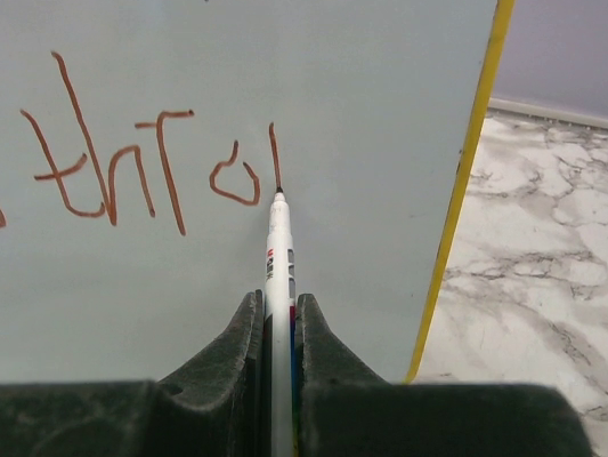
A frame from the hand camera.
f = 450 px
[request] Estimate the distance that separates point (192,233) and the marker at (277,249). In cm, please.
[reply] roughly 6.3 cm
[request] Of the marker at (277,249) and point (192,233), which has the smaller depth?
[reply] the marker at (277,249)
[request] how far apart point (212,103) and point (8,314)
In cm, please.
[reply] roughly 15.0 cm
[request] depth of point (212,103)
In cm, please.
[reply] roughly 17.2 cm
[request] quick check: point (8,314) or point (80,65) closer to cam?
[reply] point (80,65)
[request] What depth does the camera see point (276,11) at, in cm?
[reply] roughly 15.5 cm
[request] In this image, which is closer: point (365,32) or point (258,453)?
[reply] point (258,453)
